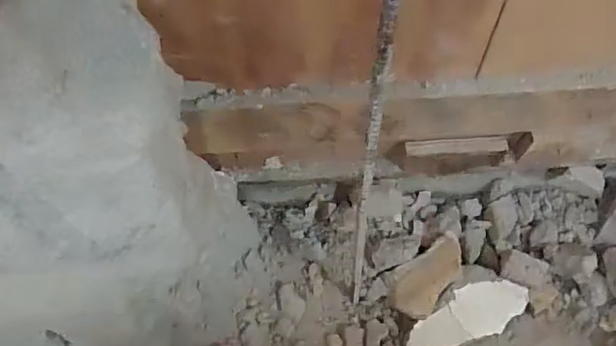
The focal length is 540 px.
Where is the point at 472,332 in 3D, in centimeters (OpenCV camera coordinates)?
(21.6, 21.0, 69.0)

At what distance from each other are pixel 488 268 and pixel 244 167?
0.364 metres

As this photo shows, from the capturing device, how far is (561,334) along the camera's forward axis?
704 mm

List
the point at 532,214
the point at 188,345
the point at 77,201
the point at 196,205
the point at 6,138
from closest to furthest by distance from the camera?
the point at 6,138 → the point at 77,201 → the point at 196,205 → the point at 188,345 → the point at 532,214

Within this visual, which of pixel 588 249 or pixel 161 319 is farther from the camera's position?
pixel 588 249

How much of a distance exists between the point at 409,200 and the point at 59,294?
1.468 feet

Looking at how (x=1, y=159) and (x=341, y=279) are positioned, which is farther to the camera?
(x=341, y=279)

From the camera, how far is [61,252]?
1.551 ft

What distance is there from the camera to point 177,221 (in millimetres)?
438

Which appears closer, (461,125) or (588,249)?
(461,125)

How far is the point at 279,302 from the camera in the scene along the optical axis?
708 millimetres

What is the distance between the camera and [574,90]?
55.1 centimetres

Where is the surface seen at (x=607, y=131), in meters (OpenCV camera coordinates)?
(0.361, -0.050, 0.623)

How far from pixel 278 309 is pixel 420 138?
289 mm

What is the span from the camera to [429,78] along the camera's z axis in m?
0.539

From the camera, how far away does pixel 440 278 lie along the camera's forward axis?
68.6cm

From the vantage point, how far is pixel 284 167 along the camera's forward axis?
26.17 inches

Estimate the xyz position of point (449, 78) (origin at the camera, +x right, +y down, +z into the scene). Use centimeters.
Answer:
(14.3, -9.5, 54.0)

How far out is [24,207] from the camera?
0.403 metres

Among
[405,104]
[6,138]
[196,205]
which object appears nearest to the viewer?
[6,138]

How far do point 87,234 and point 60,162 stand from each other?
0.112 metres

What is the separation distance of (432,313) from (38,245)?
0.457 metres

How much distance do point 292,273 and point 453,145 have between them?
0.268 meters
